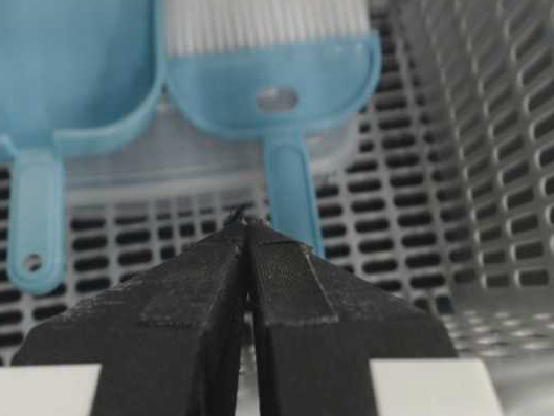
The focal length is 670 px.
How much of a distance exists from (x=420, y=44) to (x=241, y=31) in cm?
14.2

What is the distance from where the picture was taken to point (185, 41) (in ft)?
1.304

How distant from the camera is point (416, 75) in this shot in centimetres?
47.8

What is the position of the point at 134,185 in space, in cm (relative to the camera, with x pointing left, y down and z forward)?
(8.1, -1.3, 37.8)

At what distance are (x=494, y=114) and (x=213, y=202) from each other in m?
0.178

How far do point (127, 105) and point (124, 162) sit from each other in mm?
37

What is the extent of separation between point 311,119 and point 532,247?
5.63 inches

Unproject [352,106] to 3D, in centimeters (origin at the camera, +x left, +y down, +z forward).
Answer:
(-4.2, -5.7, 37.4)

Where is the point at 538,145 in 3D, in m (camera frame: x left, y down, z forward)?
(-0.140, -0.034, 0.359)

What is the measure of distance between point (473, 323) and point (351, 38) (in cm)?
17.8

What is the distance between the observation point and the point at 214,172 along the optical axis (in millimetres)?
381

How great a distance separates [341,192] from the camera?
453mm

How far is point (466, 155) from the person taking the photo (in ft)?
1.452

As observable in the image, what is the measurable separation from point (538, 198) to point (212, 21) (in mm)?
214

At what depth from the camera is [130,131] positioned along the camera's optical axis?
35.9 centimetres

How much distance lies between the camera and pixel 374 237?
44.6 cm

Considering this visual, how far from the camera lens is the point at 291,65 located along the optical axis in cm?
38.9

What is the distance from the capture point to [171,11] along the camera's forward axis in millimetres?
406
